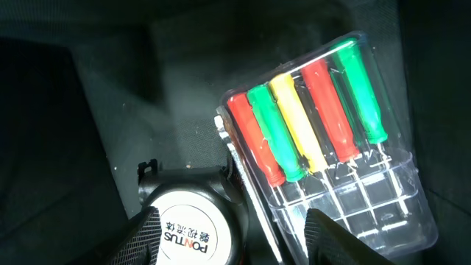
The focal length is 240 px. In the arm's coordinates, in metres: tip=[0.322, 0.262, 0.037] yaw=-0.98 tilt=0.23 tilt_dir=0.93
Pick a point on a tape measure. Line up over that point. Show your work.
Tape measure: pixel (184, 228)
Going straight down, the gripper lands at: (235, 203)
Offset right in the picture ≈ -0.023 m
Offset up in the picture ≈ -0.011 m
Picture right, in the arm's axes = (cos(yaw), sin(yaw)) = (cos(-0.98), sin(-0.98)) = (0.557, -0.830)
Picture up, in the arm's axes = (-sin(yaw), cos(yaw)) = (0.830, 0.557)
Move = offset right × picture right + offset up × picture up = -0.023 × (0.557, -0.830) + (-0.011) × (0.830, 0.557) = (-0.022, 0.013) m
New position = tip + move = (0.322, 0.262) + (-0.022, 0.013) = (0.300, 0.275) m
Length of the move = √((-0.022)² + 0.013²) = 0.026 m
Lined up before moving (within 0.02 m)? 0.026 ≥ 0.02, so no
